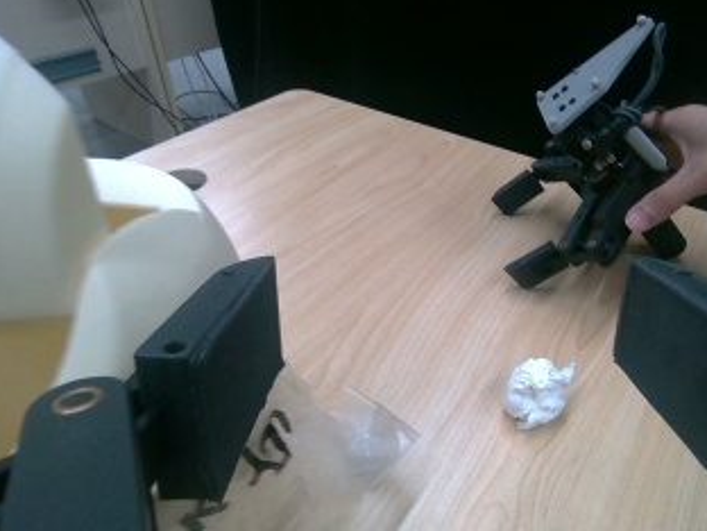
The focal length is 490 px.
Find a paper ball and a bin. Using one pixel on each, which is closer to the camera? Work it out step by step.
Paper ball: pixel (538, 391), depth ≈ 26.1 cm
Bin: pixel (41, 248), depth ≈ 9.1 cm
Comparison: 9.1 < 26.1
Closer to the camera: bin
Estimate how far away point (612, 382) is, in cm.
29.7
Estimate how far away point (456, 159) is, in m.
0.512
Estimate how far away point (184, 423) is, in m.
0.068
